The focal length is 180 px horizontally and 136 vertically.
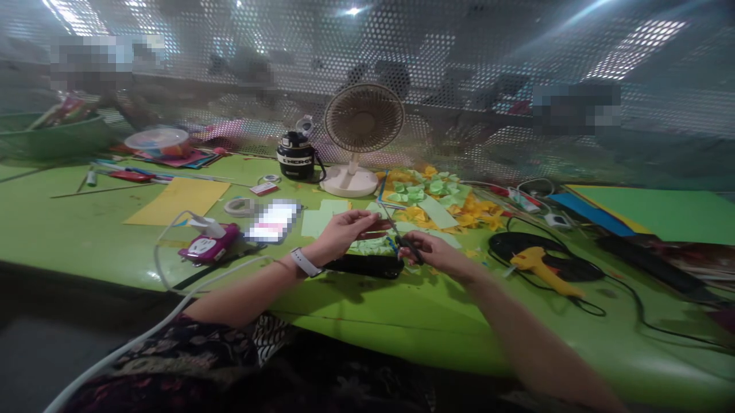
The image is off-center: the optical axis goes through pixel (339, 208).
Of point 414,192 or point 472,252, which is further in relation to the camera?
point 414,192

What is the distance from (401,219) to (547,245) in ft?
1.172

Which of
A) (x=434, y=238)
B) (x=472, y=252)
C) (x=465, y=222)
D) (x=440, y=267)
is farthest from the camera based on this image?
(x=465, y=222)

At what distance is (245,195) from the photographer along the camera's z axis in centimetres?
50.9

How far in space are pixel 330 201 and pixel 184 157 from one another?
59.4cm

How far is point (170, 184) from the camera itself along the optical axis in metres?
0.509

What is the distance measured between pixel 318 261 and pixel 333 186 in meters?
0.338

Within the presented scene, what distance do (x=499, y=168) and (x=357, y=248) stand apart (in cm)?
81.3

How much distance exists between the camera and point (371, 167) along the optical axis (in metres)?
0.684

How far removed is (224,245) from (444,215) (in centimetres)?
52.5

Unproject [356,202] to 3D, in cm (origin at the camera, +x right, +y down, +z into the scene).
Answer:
(4.9, -2.2, 52.0)

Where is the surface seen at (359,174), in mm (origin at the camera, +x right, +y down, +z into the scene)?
(68, -151, 593)

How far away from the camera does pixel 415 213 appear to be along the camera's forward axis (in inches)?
18.91

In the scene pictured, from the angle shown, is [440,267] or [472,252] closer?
[440,267]

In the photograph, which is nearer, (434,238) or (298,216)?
(434,238)

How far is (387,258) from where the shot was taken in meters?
0.378

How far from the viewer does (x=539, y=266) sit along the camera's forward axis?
1.175 ft

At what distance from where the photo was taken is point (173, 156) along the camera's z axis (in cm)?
63.1

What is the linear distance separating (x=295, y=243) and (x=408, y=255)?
0.238 metres

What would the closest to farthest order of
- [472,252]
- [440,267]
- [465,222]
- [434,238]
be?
[440,267] < [434,238] < [472,252] < [465,222]

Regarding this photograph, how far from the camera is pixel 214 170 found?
0.603 meters

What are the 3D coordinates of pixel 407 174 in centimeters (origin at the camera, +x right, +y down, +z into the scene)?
(23.3, -15.4, 60.9)

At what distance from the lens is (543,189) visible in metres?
0.649
